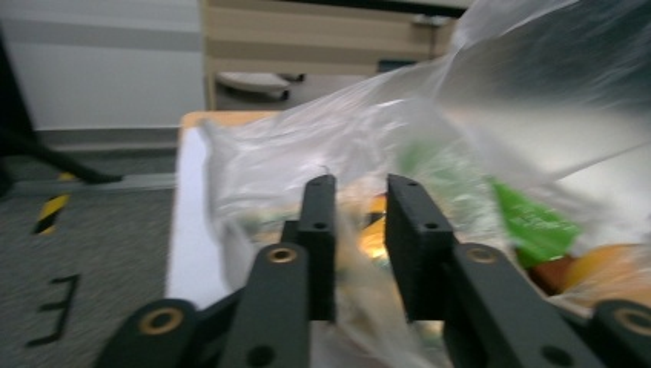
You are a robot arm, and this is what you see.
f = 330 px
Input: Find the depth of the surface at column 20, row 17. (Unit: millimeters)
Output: 1098mm
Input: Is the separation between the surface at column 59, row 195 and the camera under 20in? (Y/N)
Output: N
